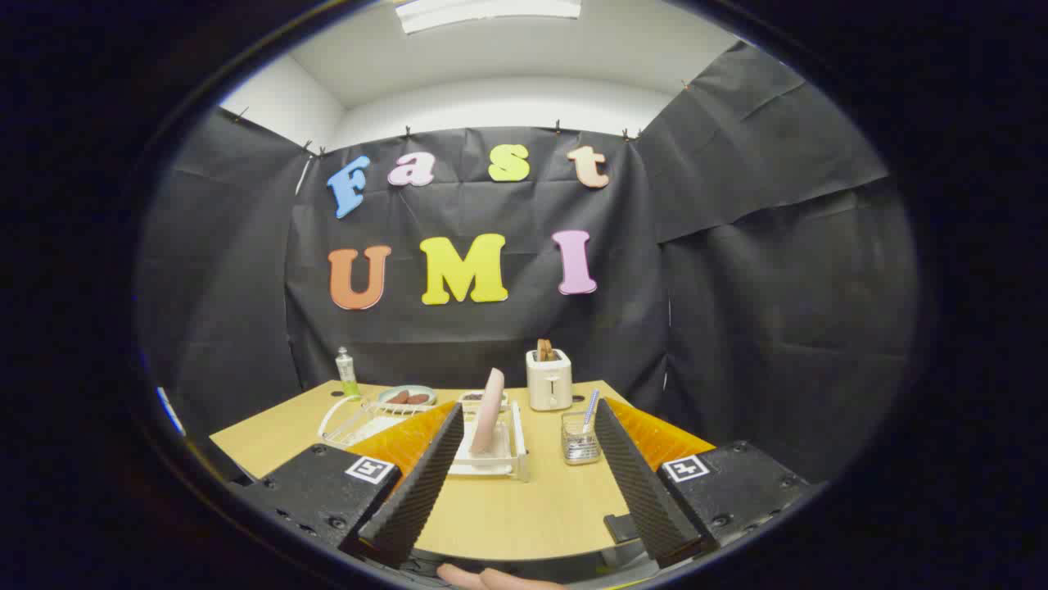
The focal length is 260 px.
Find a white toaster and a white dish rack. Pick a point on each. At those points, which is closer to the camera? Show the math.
White toaster: at (548, 378), depth ≈ 70.7 cm
White dish rack: at (494, 459), depth ≈ 35.7 cm
Compare the depths: 35.7 < 70.7
Answer: white dish rack
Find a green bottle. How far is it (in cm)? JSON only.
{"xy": [347, 373], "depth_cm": 69.1}
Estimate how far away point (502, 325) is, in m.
1.041
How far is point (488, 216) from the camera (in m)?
1.050
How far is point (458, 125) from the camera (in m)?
1.072
